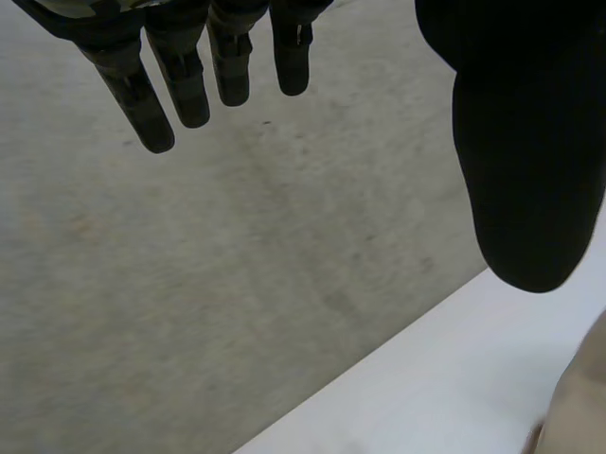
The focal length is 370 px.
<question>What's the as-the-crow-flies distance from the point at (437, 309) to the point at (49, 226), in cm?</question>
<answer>62.5cm</answer>
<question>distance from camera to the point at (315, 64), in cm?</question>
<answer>65.5cm</answer>
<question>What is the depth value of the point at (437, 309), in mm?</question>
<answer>645mm</answer>
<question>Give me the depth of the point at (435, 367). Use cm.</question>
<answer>48.0cm</answer>
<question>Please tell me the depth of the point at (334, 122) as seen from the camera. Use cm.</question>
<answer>65.4cm</answer>
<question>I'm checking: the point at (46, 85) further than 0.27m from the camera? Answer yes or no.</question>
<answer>yes</answer>
